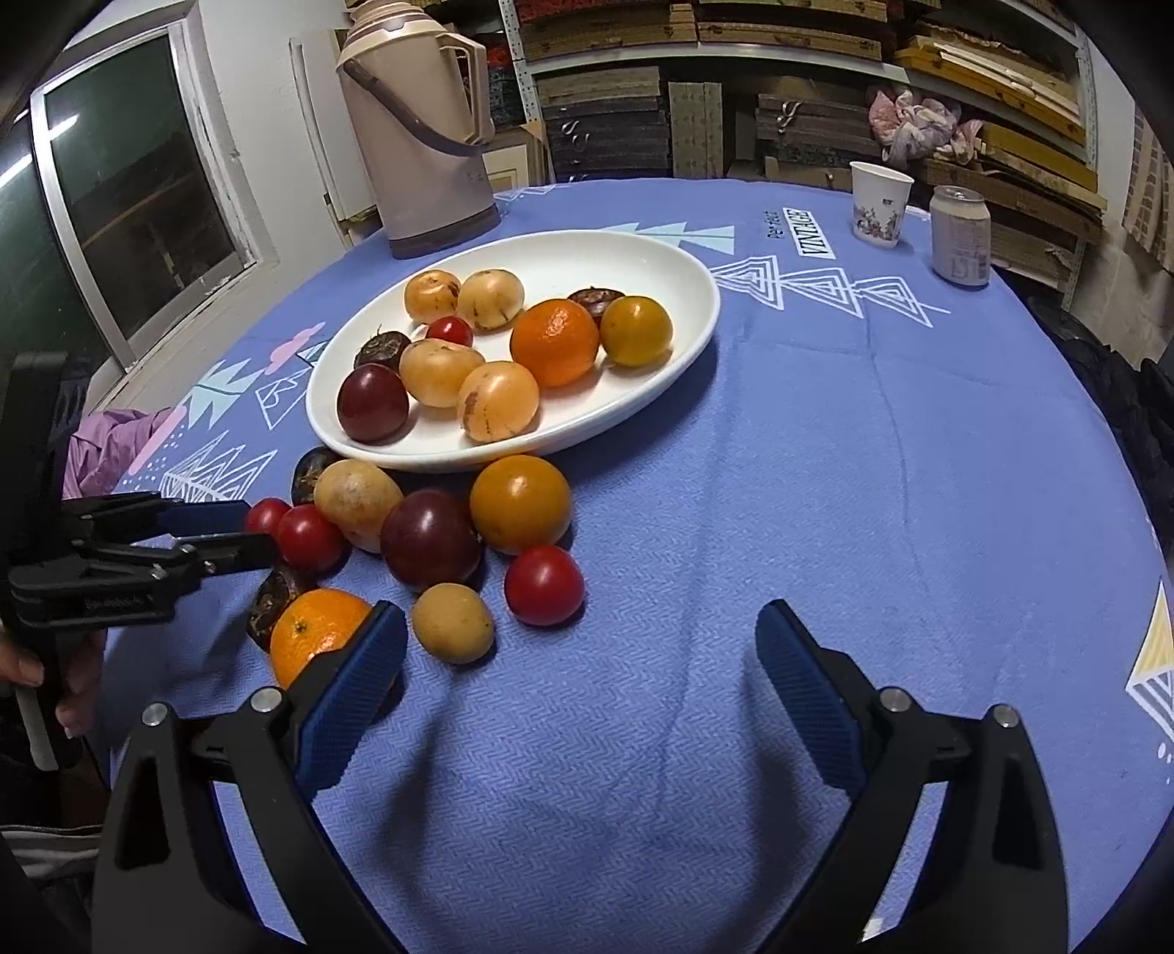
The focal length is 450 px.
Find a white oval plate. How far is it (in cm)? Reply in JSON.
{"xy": [552, 263], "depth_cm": 32.9}
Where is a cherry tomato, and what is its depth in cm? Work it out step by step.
Position in the image: (544, 581)
Edge pixels: (518, 556), (569, 617)
Apparent size = √((569 − 518)² + (617 − 556)²) = 80 px
True size ≈ 2.7 cm
Distance = focal length × true size / apparent size = 450 × 2.7 / 80 = 15.2 cm
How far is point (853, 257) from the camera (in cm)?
32.4
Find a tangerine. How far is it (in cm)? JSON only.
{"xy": [556, 336], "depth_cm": 20.6}
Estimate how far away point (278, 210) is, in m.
1.02
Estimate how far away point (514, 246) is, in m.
0.33
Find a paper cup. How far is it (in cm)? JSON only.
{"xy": [878, 190], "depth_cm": 30.1}
